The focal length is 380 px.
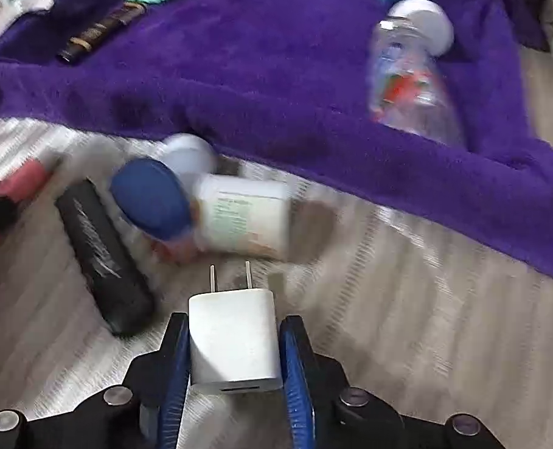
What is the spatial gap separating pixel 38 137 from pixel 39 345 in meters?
0.132

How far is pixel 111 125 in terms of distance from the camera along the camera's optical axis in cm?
17.5

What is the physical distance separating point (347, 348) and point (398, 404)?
0.091 feet

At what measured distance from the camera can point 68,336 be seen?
128mm

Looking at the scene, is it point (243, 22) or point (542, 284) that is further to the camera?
point (243, 22)

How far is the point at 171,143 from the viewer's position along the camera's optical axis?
0.489 feet

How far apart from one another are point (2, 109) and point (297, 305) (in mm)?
239

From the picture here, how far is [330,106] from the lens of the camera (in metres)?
0.180

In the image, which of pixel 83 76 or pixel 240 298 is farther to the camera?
pixel 83 76

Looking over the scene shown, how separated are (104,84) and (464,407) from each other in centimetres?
20.4

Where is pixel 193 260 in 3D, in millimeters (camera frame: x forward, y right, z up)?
(143, -32, -14)

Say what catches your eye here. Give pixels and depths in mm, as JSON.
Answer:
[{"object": "white charger", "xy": [233, 341], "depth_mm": 98}]

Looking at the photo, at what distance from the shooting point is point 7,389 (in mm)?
115

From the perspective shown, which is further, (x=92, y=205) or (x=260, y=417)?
(x=92, y=205)

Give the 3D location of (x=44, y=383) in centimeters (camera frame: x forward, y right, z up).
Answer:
(11.7, -9.1, -6.4)

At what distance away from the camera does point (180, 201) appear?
0.121 metres

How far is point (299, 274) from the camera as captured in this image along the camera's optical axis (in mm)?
140

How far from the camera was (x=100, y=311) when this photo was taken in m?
0.126
